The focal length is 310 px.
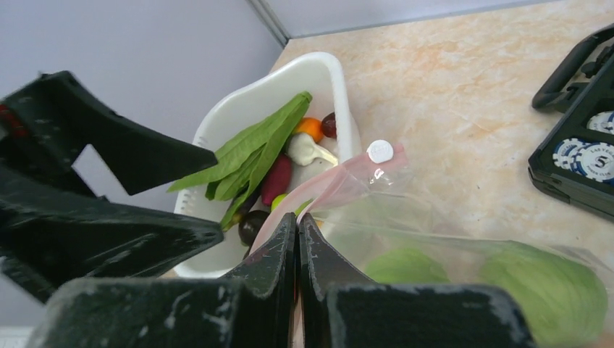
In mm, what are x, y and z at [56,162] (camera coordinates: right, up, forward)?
(-152, 8, 187)

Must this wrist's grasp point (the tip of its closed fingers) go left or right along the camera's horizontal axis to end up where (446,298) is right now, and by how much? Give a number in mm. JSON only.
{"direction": "right", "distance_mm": 19}

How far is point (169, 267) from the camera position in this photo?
175 millimetres

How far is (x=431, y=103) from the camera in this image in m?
0.511

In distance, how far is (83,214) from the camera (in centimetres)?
14.1

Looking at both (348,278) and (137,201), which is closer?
(348,278)

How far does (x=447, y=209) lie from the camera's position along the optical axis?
0.412 metres

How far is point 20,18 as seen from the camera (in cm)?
52.1

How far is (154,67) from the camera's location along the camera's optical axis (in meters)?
0.688

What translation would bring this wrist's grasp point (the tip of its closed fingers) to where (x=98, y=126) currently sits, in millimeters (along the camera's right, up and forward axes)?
(-142, 55, 69)

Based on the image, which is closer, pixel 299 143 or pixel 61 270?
pixel 61 270

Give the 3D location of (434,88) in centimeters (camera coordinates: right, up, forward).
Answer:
(21.3, 14.8, 52.4)

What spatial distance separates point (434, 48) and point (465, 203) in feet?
1.040

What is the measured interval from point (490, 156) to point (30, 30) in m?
0.763

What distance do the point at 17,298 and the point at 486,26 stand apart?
987mm

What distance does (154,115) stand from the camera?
0.706 m

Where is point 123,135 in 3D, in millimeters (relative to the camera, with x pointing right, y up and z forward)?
(-133, 30, 225)

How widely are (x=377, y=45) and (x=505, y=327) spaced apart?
0.709 meters

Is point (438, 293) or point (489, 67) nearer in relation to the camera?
point (438, 293)

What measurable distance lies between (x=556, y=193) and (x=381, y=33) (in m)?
0.481

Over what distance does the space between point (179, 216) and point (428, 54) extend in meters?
0.554

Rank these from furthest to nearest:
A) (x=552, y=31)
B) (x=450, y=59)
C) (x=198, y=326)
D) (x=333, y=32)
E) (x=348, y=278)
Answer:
(x=333, y=32), (x=450, y=59), (x=552, y=31), (x=348, y=278), (x=198, y=326)

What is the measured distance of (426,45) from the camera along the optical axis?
1.919ft

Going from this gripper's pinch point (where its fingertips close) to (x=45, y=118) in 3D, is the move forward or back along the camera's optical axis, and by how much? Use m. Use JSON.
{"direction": "forward", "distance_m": 0.039}

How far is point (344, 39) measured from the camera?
73.9cm

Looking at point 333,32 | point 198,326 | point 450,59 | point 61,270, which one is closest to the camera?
point 198,326

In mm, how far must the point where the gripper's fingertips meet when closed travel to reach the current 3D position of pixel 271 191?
386
